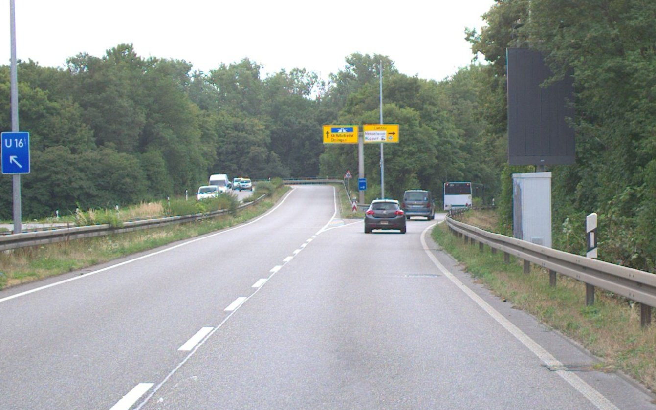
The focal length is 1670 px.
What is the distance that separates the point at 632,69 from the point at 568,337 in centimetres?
2086

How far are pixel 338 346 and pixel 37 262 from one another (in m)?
17.9

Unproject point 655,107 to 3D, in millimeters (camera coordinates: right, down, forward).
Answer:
(7378, -2193, 37636)

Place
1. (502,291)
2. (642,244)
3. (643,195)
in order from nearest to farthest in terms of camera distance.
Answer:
(502,291)
(642,244)
(643,195)

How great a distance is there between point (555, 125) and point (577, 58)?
8.11 ft

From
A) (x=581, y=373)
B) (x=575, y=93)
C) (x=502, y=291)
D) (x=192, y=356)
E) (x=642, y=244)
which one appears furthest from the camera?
(x=575, y=93)

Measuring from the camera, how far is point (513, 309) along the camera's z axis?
22239mm

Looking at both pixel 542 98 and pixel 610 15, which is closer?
pixel 610 15

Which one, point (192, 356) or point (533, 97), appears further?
point (533, 97)

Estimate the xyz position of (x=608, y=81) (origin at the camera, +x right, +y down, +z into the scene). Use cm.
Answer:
(688, -300, 4091)

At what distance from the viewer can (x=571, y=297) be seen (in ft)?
72.2

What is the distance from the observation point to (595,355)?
52.5ft

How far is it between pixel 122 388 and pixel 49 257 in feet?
74.8

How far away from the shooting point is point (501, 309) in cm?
2225

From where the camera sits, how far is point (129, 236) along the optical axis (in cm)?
4886

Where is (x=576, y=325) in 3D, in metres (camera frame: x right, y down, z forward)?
(2.76, 1.33, 18.58)

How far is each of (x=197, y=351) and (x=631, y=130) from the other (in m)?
24.4

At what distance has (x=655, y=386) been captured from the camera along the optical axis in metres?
13.0

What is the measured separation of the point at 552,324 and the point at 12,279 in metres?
11.6

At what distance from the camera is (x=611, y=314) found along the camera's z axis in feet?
62.1

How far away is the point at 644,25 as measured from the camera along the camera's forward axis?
37.7 meters

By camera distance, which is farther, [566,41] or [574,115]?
[574,115]

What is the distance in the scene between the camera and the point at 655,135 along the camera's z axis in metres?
38.0
